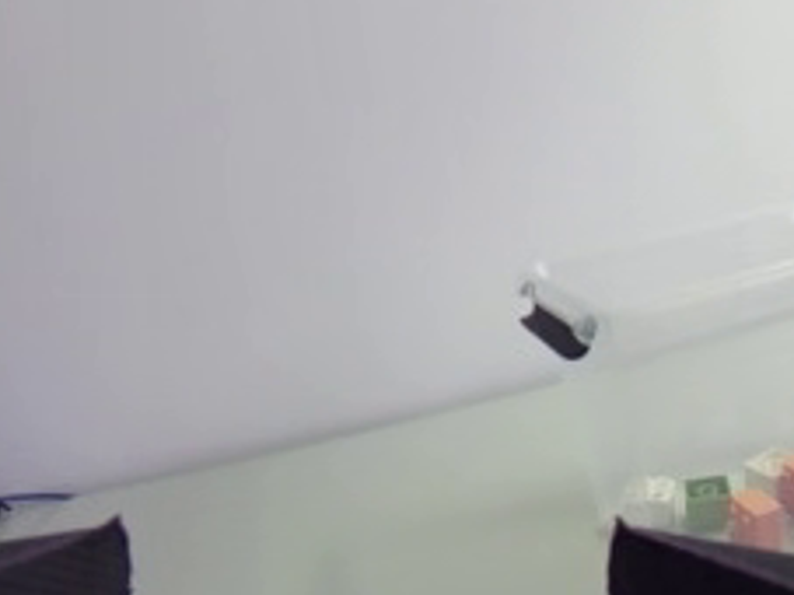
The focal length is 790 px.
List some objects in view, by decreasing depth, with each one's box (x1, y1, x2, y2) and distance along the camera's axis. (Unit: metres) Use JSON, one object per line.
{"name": "orange cube", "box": [731, 490, 784, 550], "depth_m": 0.394}
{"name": "green cube", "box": [682, 476, 731, 536], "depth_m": 0.388}
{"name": "white cube", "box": [619, 476, 682, 528], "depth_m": 0.386}

